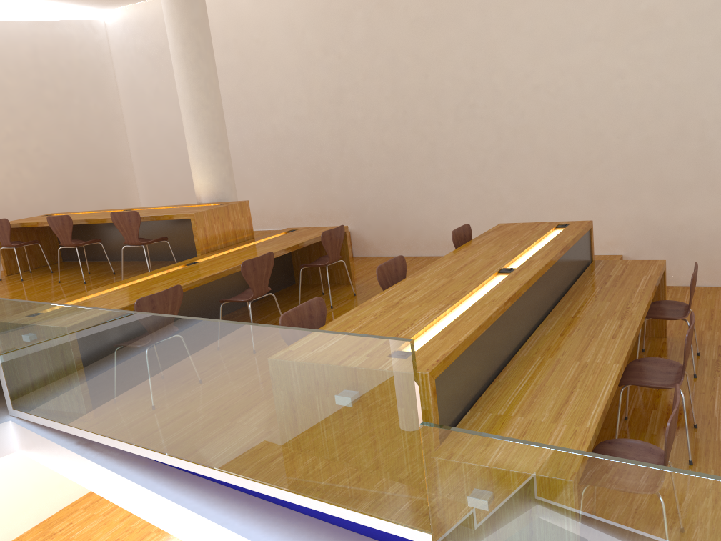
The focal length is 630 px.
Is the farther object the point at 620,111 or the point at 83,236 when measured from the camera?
the point at 83,236

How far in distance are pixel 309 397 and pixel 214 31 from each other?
22.4 feet

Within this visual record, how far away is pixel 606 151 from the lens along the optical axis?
242 inches

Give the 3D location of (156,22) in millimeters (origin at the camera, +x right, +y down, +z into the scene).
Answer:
(-2761, -3362, 8595)

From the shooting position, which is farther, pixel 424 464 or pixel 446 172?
pixel 446 172

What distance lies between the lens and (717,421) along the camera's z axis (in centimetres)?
356

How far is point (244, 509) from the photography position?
3.20m

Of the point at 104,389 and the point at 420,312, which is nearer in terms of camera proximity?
the point at 420,312

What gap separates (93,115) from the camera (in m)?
8.93

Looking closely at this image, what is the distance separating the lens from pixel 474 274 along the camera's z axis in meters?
3.75

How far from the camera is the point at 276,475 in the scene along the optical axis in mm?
2834

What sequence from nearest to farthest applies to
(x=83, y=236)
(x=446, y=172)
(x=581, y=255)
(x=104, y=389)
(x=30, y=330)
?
(x=104, y=389) < (x=30, y=330) < (x=581, y=255) < (x=446, y=172) < (x=83, y=236)

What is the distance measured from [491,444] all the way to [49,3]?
337 inches

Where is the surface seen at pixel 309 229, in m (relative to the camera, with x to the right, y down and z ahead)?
(-0.52, -0.42, 6.47)

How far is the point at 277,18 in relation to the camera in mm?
7637

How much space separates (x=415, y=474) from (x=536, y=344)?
1.30 meters

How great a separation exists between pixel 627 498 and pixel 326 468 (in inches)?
47.2

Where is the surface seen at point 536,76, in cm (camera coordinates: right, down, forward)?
(175, -193, 631)

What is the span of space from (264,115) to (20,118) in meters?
3.08

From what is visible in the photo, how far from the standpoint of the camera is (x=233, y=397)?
9.42 ft

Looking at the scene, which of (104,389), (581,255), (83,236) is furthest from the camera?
(83,236)

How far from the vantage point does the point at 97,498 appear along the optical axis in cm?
870

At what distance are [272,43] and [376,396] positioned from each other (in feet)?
20.9
